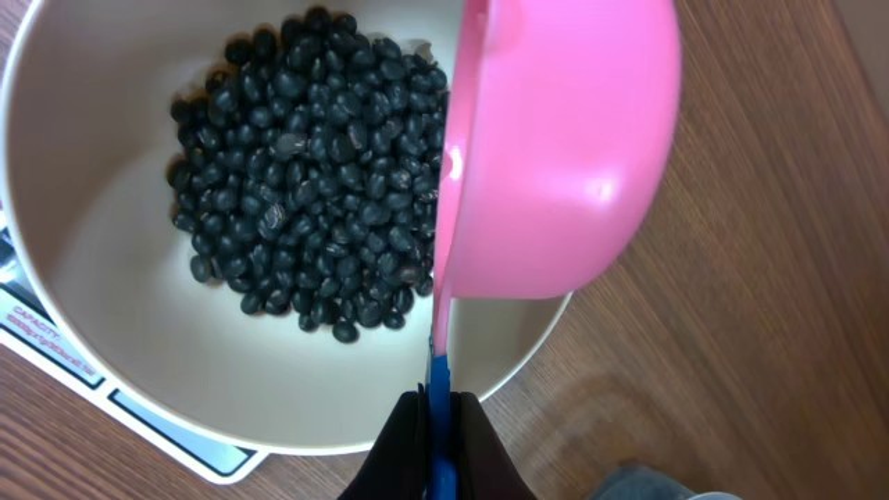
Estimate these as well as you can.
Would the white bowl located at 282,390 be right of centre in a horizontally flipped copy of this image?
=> yes
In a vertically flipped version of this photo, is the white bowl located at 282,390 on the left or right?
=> left
